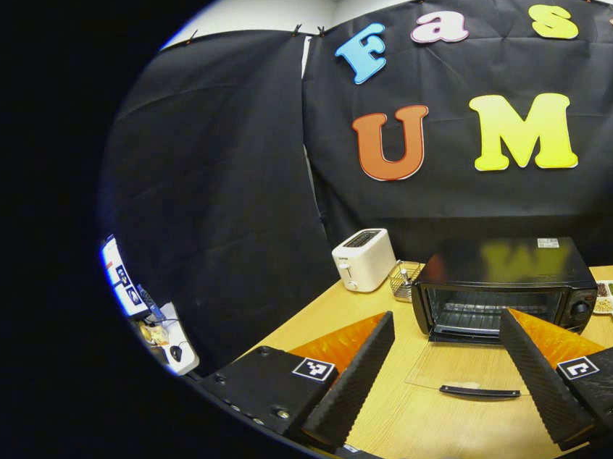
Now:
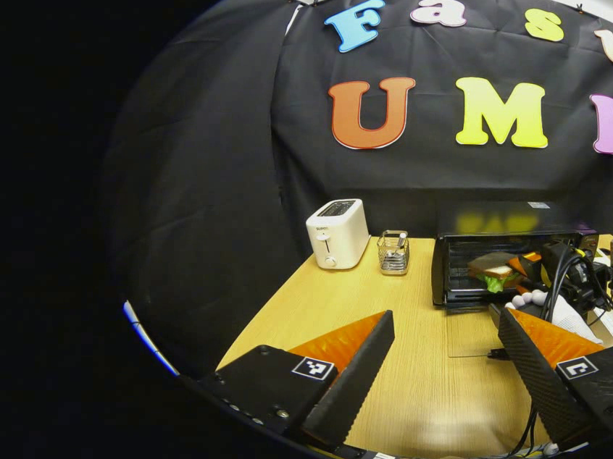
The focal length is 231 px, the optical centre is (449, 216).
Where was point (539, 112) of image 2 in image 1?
[565, 126]
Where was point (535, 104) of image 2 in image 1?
[559, 117]
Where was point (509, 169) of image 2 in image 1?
[534, 194]
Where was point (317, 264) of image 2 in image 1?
[343, 286]
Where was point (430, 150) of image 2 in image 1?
[451, 178]
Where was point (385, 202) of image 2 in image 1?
[413, 230]
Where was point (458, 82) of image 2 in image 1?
[471, 102]
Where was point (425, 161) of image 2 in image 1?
[447, 190]
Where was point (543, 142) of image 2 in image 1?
[573, 161]
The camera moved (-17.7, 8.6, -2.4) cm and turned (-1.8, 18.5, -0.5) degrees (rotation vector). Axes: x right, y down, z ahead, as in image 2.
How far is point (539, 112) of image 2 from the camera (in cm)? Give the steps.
Same point in image 1: (565, 126)
Lens distortion: too large to triangulate
Depth ≈ 76.3 cm
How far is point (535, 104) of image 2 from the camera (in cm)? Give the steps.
Same point in image 1: (559, 117)
Lens distortion: too large to triangulate
Depth ≈ 75.3 cm
